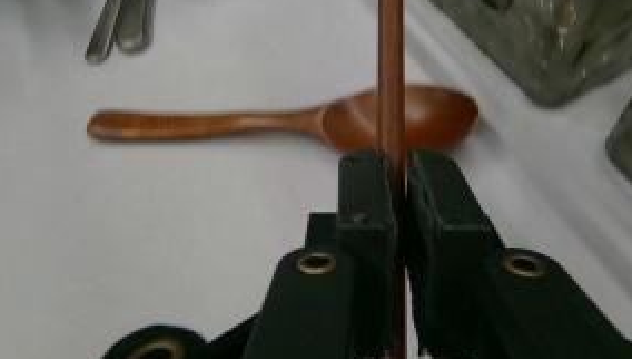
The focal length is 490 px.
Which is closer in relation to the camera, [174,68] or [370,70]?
[370,70]

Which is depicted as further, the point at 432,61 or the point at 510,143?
the point at 432,61

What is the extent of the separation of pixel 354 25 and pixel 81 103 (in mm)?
150

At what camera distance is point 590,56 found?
181mm

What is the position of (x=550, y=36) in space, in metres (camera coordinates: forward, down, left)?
(0.176, -0.054, -0.090)

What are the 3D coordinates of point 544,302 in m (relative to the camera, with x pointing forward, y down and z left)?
(0.060, 0.015, -0.029)

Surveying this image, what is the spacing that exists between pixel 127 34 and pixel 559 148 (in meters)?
0.232

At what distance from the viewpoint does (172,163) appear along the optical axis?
228 mm

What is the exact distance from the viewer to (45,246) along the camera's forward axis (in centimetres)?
21.8

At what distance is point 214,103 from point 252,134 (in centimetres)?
3.0

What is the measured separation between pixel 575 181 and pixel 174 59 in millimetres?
207

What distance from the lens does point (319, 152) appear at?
215 millimetres

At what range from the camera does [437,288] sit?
0.074 m

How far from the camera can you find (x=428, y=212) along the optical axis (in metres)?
0.078

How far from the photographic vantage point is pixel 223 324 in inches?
7.24

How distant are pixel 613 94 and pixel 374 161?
16.3 centimetres

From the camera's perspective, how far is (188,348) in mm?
59

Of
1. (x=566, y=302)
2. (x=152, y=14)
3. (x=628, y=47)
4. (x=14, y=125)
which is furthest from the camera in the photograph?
(x=152, y=14)

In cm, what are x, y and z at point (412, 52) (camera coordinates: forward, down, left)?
(23.4, -6.3, -4.8)

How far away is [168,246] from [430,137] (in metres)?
0.116

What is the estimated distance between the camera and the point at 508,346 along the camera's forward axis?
0.058 meters

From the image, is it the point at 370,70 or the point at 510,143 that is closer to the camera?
the point at 510,143

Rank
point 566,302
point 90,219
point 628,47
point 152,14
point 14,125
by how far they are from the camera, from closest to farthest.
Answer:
point 566,302
point 628,47
point 90,219
point 14,125
point 152,14
